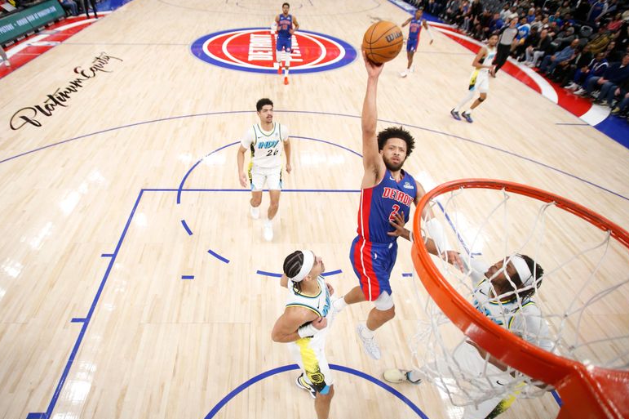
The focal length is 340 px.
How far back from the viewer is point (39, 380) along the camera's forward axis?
3215 millimetres

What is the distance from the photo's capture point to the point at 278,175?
4645mm

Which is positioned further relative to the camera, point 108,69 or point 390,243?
point 108,69

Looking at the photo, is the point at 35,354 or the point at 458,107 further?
the point at 458,107

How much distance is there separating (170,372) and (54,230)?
9.72ft

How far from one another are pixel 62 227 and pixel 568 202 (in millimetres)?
5852

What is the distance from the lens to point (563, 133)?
841 cm

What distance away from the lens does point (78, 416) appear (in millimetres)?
2974

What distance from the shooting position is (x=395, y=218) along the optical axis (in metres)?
3.02

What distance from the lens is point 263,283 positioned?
4.24 meters

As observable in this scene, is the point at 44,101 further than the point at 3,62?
No

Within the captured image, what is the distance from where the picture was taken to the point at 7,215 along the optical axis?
4967 mm

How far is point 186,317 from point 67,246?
2.13 metres

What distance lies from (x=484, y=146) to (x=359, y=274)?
570 centimetres

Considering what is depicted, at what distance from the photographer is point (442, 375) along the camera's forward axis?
2.55 metres

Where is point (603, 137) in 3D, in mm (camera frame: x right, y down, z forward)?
(7072, -1757, 8449)

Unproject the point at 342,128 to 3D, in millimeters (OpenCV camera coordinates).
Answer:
(619, -1805, 7695)

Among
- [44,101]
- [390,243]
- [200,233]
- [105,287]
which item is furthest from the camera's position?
[44,101]

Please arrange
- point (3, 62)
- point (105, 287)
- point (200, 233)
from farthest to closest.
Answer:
point (3, 62), point (200, 233), point (105, 287)

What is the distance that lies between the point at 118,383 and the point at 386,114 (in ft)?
24.7

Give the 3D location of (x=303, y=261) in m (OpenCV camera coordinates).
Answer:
(-0.07, 0.36, 2.37)

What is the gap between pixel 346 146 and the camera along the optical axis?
23.1 feet

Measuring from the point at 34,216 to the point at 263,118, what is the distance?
3.72m
